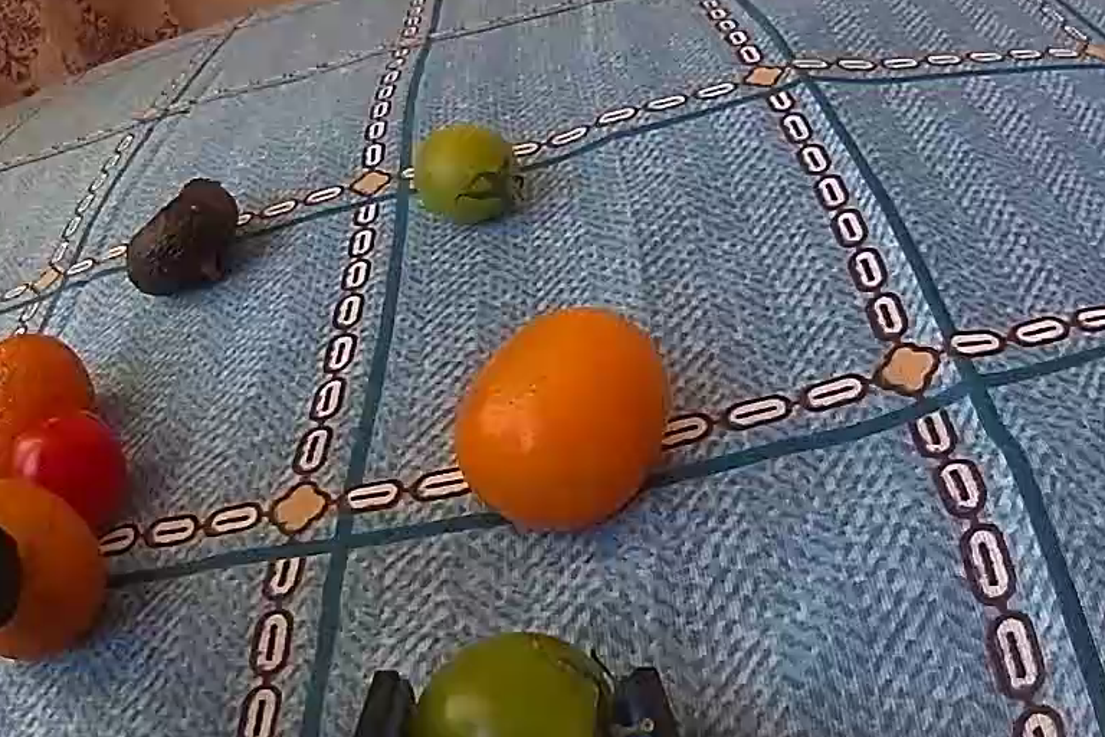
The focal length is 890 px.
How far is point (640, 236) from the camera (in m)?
0.208
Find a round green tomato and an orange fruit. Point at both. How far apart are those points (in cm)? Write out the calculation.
Round green tomato: at (464, 173), depth ≈ 22.2 cm
Orange fruit: at (560, 426), depth ≈ 14.4 cm
Difference in the image plane ≈ 7.3 cm
Depth difference = 22.2 − 14.4 = 7.8 cm
Distance = √(difference in the image plane² + depth difference²) = √(7.3² + 7.8²) = 10.7 cm
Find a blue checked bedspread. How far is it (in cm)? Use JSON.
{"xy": [1102, 517], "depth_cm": 12.6}
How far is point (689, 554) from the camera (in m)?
0.147
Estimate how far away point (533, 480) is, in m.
0.147
